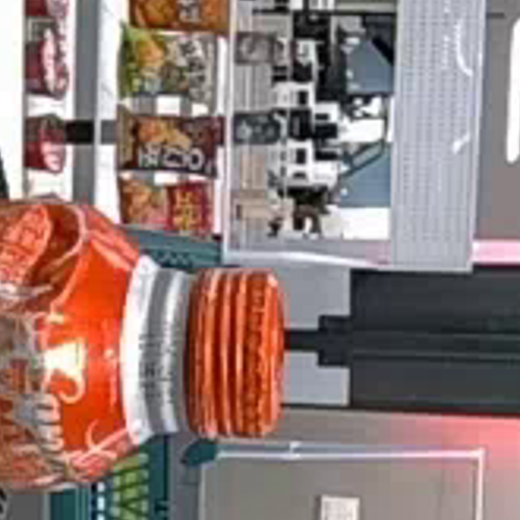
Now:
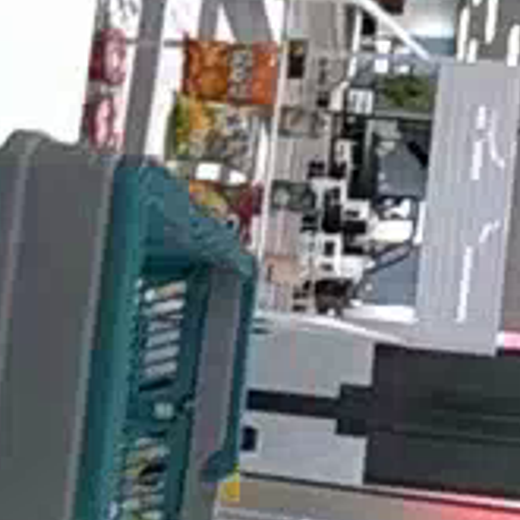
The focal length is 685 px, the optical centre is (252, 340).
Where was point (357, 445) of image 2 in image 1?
[340, 374]
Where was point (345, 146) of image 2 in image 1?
[308, 46]
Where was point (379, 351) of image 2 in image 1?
[356, 277]
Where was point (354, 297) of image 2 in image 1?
[330, 203]
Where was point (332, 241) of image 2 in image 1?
[303, 148]
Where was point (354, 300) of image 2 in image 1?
[330, 206]
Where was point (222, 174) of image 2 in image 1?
[182, 107]
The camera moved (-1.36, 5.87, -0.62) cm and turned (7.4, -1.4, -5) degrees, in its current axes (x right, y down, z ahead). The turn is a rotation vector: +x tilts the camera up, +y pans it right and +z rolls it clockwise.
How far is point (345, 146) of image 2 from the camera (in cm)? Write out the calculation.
In image 1: (308, 46)
Lens distortion: small
Without the rotation = (308, 46) rotated by (-7.4, 1.4, 5) degrees = (343, 151)
Parallax in y = 151 - 146 = 5 px, too small to triangulate
Depth ~ 634.9 cm
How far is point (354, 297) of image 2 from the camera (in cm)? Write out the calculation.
In image 1: (330, 203)
Lens distortion: small
Without the rotation = (330, 203) rotated by (-7.4, 1.4, 5) degrees = (353, 301)
Parallax in y = 301 - 297 = 4 px, too small to triangulate
Depth ~ 670.2 cm
